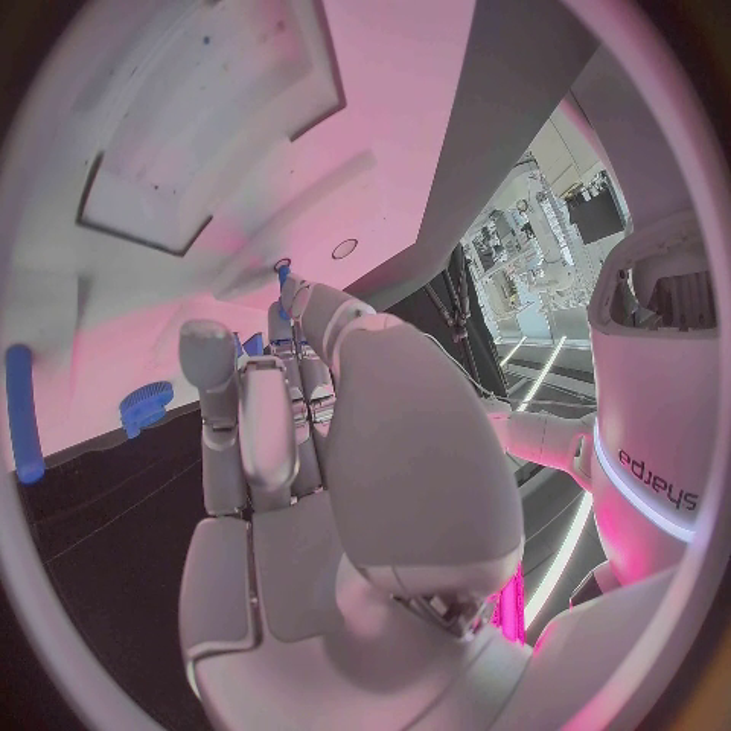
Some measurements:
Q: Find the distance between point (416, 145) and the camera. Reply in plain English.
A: Approximately 8.5 cm.
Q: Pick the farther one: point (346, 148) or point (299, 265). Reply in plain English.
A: The more distant is point (299, 265).
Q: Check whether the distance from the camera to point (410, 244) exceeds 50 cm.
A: Nope
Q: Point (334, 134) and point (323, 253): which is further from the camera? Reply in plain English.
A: Point (323, 253) is more distant.
